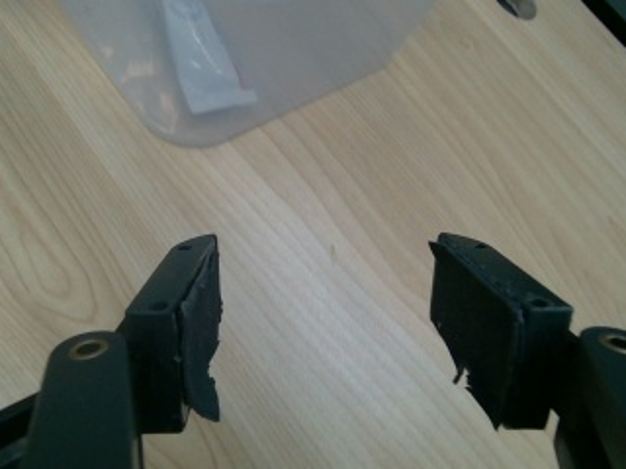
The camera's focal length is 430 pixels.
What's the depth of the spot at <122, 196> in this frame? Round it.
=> Roughly 7 inches.
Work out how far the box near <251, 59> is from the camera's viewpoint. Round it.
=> It's 9 inches away.
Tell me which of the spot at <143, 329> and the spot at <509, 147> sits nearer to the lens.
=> It's the spot at <143, 329>.
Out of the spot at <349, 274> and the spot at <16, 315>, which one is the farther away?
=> I'd go with the spot at <349, 274>.
